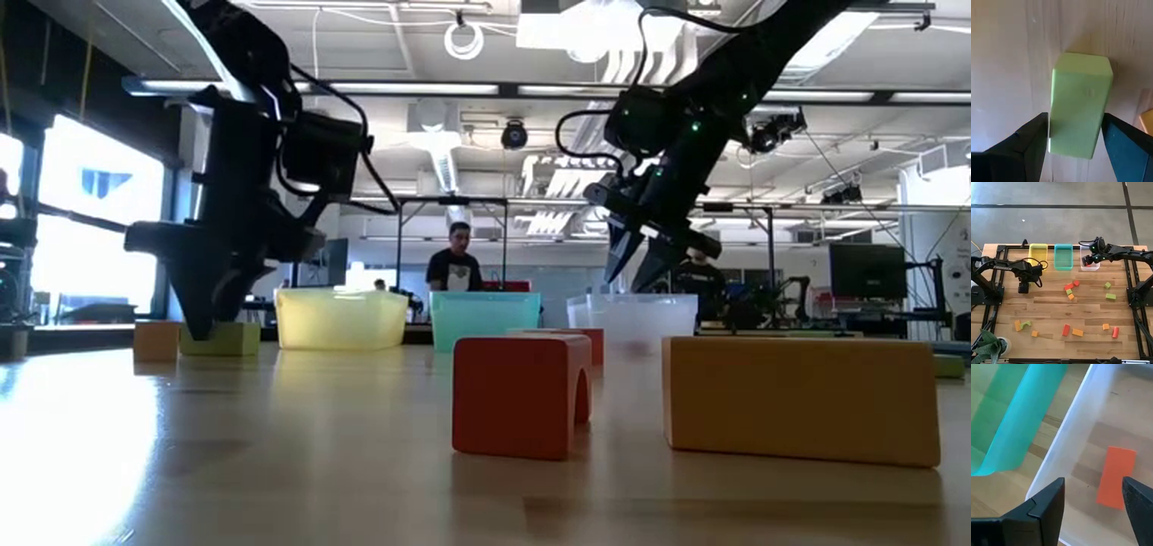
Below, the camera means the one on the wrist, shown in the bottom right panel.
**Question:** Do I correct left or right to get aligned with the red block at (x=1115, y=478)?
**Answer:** right

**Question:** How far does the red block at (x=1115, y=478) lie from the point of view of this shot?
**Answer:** about 17.0 cm

